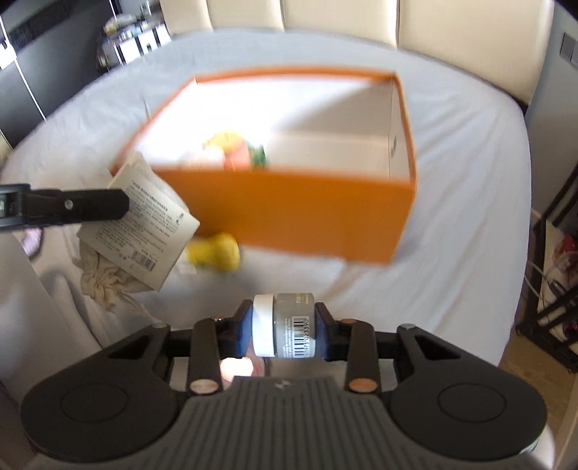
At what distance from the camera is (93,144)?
515 mm

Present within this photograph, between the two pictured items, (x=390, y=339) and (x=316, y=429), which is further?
(x=390, y=339)

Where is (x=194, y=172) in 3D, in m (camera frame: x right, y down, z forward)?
(-0.076, -0.059, 0.216)

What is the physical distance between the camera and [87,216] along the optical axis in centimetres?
14.4

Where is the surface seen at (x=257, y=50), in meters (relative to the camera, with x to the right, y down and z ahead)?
(-0.087, -0.616, 0.711)

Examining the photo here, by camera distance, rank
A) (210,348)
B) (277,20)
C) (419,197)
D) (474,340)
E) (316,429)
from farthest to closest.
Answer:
(277,20)
(419,197)
(474,340)
(210,348)
(316,429)

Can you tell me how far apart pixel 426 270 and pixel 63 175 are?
73.1 cm

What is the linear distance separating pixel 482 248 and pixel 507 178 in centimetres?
17.5

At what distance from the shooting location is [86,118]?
653 mm

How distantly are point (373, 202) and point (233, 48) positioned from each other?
0.893 metres

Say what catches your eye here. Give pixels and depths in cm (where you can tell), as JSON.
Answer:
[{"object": "white bed sheet", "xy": [452, 202], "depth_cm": 29.8}, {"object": "pouch", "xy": [144, 221]}, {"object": "white lid", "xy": [263, 326], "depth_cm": 12.0}, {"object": "cluttered rack", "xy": [556, 270]}]

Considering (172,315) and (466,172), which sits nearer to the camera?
(172,315)

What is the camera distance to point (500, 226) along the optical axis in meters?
0.273

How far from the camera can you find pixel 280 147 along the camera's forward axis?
15.08 inches

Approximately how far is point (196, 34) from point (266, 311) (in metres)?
1.562

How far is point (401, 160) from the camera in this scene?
22.7 cm

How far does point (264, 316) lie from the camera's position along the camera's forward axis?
0.398 feet

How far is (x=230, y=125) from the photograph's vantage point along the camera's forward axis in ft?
1.368
